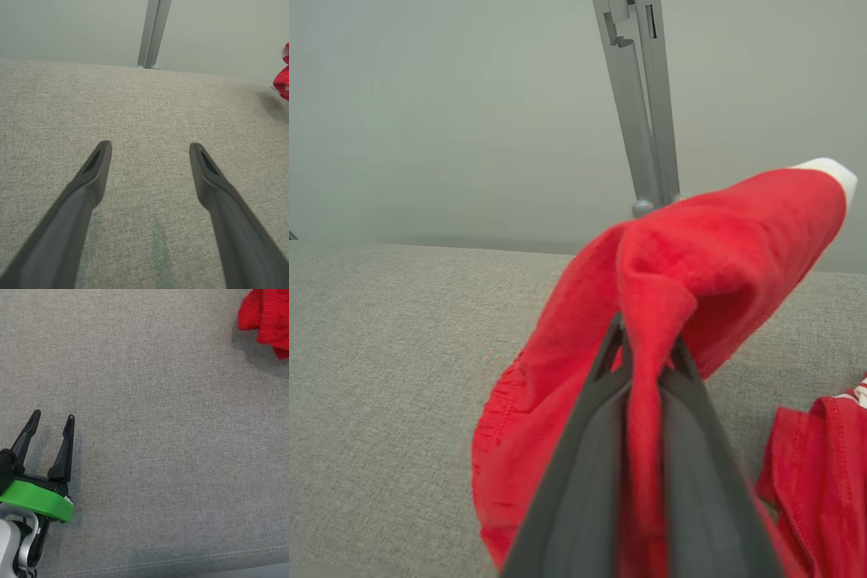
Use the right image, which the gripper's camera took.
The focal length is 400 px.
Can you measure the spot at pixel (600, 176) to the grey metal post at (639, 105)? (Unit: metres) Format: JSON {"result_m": 0.129}
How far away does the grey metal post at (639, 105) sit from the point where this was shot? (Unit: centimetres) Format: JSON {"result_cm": 48.2}
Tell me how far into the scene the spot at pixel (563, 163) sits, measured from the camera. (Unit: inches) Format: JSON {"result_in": 23.1}
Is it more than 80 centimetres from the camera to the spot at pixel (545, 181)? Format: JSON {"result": false}
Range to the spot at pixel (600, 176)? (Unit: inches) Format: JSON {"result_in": 23.1}
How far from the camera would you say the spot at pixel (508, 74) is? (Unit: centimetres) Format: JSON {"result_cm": 51.0}
